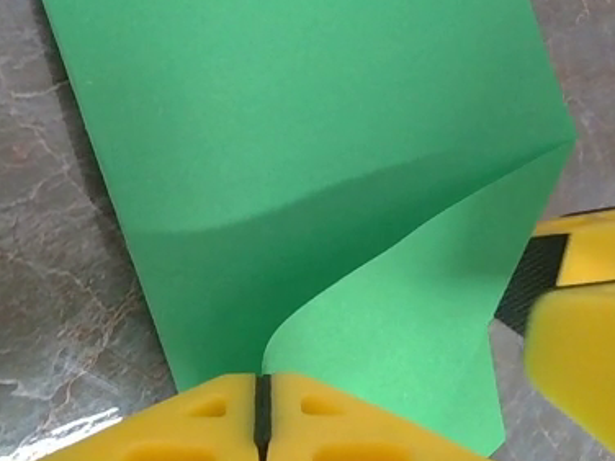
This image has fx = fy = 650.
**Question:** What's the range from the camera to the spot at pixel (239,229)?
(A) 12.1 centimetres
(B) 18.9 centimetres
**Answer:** A

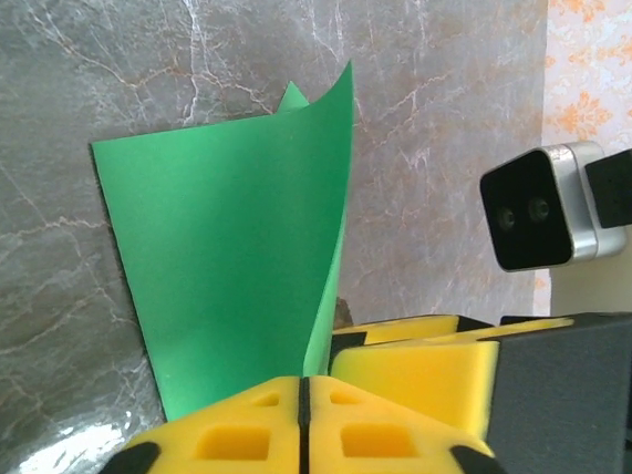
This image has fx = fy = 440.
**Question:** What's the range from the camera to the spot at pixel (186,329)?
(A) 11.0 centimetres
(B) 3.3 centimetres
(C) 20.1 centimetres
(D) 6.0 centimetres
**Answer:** A

